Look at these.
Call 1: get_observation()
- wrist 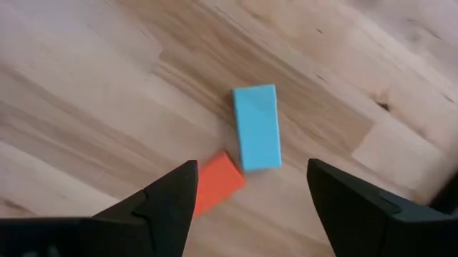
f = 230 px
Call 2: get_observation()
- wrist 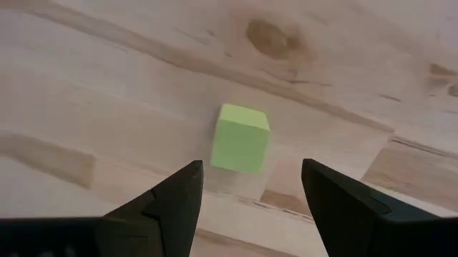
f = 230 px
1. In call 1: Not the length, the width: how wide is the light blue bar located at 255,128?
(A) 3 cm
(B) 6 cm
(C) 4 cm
A
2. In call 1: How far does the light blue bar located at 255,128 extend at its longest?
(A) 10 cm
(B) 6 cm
B
